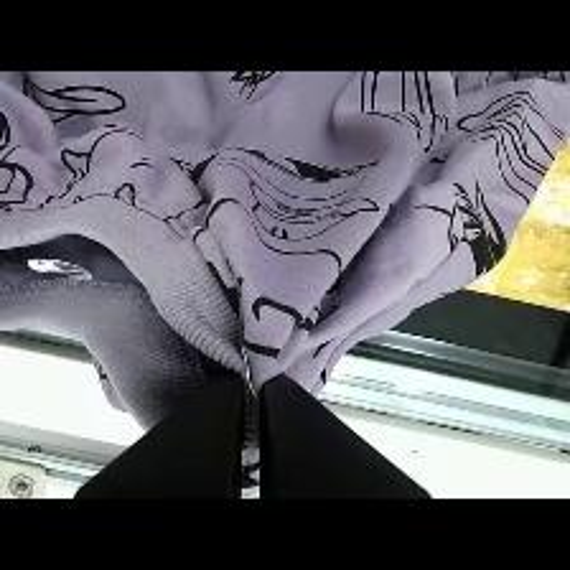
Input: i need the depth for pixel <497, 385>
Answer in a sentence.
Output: Pixel <497, 385> lies at roughly 42.2 cm from the camera.
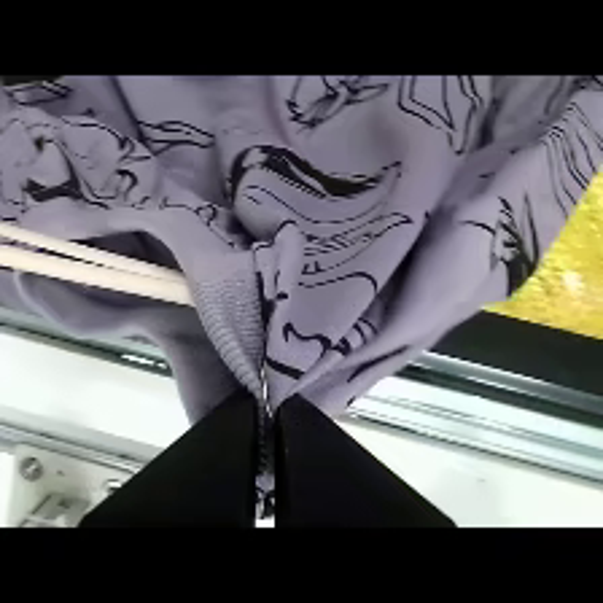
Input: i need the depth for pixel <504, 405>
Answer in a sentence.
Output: Pixel <504, 405> lies at roughly 47.0 cm from the camera.
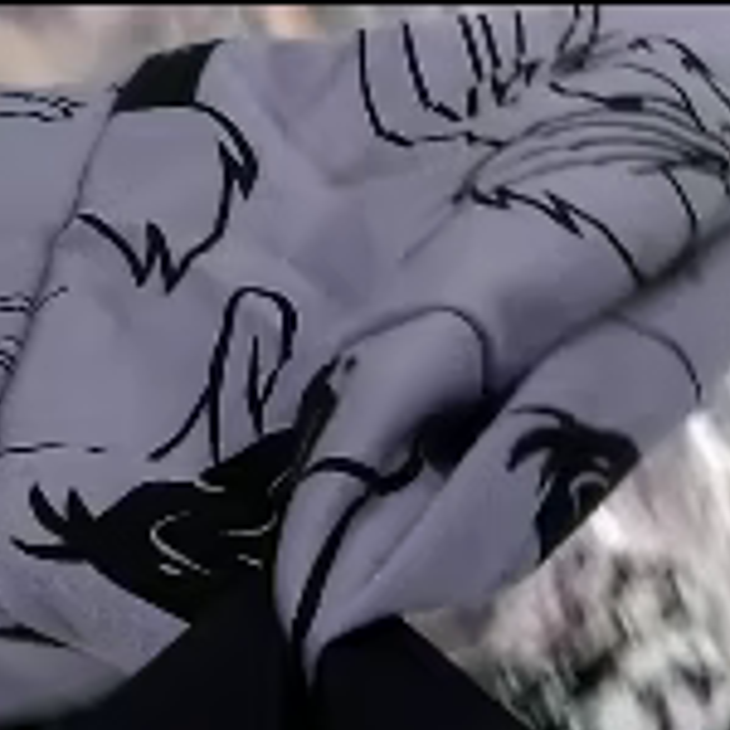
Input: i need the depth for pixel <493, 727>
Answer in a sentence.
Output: Pixel <493, 727> lies at roughly 11.4 cm from the camera.
